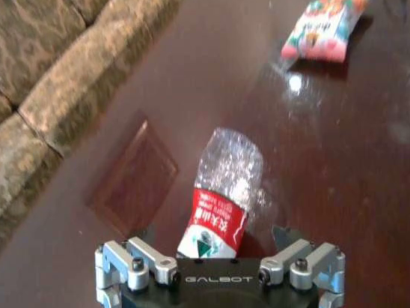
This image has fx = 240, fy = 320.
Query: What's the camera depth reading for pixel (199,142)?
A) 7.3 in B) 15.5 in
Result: B)
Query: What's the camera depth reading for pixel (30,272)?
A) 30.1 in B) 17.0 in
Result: B)
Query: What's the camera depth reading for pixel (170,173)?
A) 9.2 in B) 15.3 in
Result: B)
